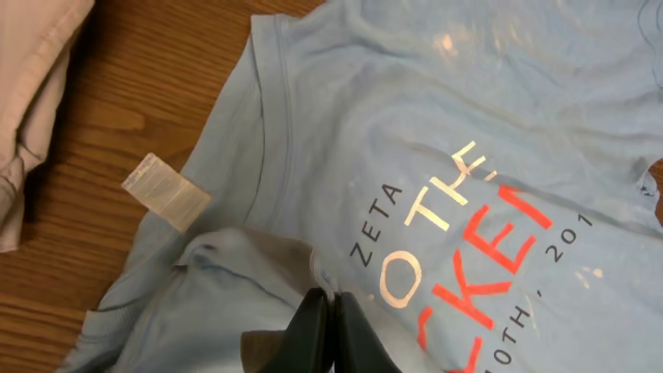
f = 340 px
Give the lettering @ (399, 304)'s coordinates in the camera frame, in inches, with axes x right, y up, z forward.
(1.8, -3.2, 9.1)
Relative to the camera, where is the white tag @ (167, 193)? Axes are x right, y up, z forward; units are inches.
(-3.9, -0.1, 8.0)
